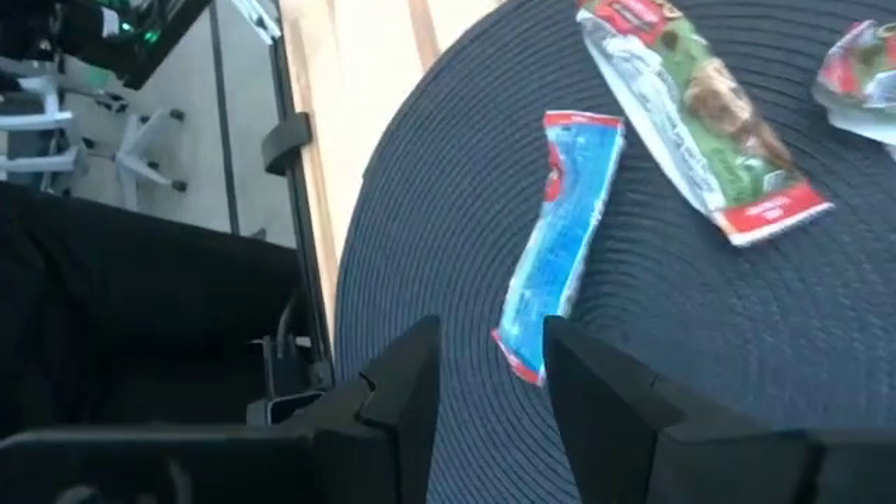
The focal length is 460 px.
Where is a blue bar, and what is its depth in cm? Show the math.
Pixel: (563, 242)
Edge pixels: (523, 378), (588, 112)
Span in the image = sqrt((588 - 523)^2 + (378 - 112)^2) = 274 px
Physical span ≈ 12.6 cm
Distance from the camera = focal length * physical span / span in the image = 460 * 12.6 / 274 = 21.2 cm
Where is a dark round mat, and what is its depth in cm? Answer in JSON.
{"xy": [840, 408], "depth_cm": 15.8}
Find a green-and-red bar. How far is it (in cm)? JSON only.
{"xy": [700, 118], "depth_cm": 17.2}
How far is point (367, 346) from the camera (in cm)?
29.5
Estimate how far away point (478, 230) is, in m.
0.252
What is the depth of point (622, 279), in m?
0.205
